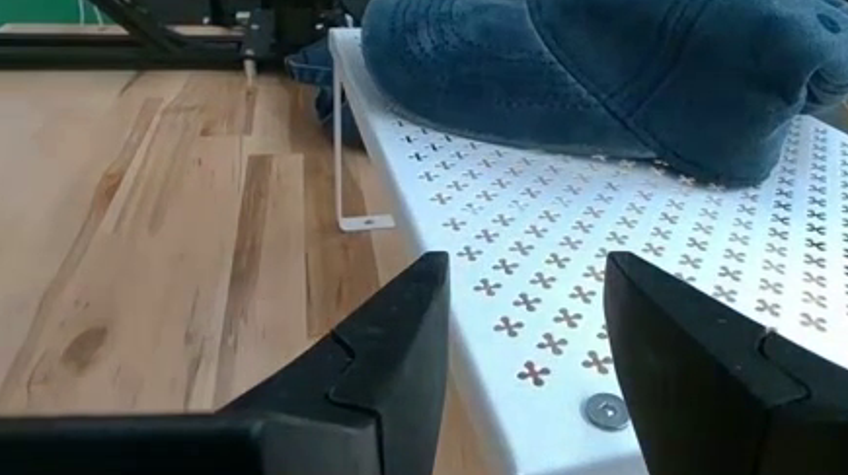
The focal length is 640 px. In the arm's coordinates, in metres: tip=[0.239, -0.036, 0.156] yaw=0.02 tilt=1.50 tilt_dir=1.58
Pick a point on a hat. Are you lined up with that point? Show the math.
Hat: at (661, 59)
Spot straight below the gripper: (517, 416)
Gap right in the image ≈ 0.061 m
Gap up in the image ≈ 0.148 m
Image right, in the arm's axes = (cos(yaw), sin(yaw)) = (cos(0.02), sin(0.02)) = (1.000, 0.020)
Image up, in the arm's axes = (-sin(yaw), cos(yaw)) = (-0.020, 1.000)
Move = gap right · image right + gap up · image up = 0.061 · (1.000, 0.020) + 0.148 · (-0.020, 1.000) = (0.058, 0.149) m
Target = tip + move = (0.239, -0.036) + (0.058, 0.149) = (0.297, 0.113) m
Length of the move = √(0.058² + 0.149²) = 0.160 m
Lined up (within 0.02 m)? 0.160 ≥ 0.02, so no
